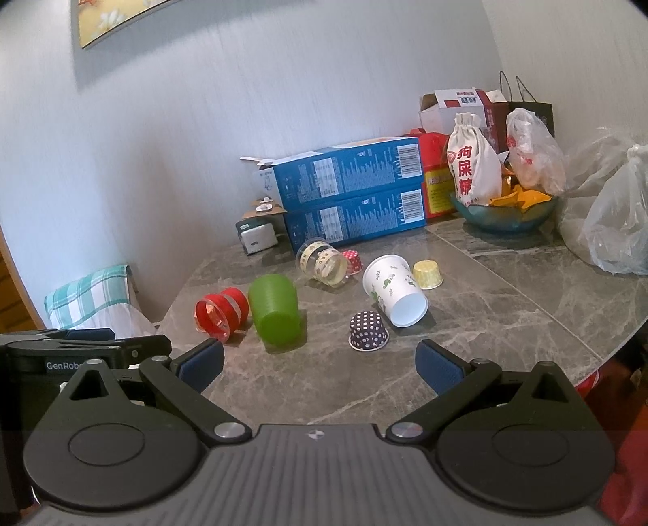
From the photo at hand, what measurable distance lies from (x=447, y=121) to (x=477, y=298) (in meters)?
0.552

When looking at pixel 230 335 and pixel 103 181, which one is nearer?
pixel 230 335

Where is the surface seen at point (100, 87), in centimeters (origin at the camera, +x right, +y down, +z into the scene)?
(-66.7, -55.7, 60.1)

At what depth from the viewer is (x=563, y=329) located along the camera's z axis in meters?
0.258

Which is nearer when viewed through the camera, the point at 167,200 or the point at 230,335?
the point at 230,335

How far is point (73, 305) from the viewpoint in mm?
760

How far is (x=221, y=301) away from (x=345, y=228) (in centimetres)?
32.1

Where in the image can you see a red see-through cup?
[221,314]

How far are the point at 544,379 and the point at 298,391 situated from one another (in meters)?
0.268

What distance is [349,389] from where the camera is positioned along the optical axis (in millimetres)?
289

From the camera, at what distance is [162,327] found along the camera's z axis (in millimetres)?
498

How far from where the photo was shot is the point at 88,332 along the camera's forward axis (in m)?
0.213

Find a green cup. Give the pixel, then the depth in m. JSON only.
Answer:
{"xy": [276, 310], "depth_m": 0.364}

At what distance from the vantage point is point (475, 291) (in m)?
0.379

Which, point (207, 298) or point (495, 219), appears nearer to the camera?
point (207, 298)

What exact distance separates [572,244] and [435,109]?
51.5cm

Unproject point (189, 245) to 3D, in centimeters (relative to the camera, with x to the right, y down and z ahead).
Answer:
(-39.3, -7.5, 84.9)

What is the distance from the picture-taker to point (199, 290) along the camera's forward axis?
2.001 feet

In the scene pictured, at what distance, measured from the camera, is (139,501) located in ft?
0.102
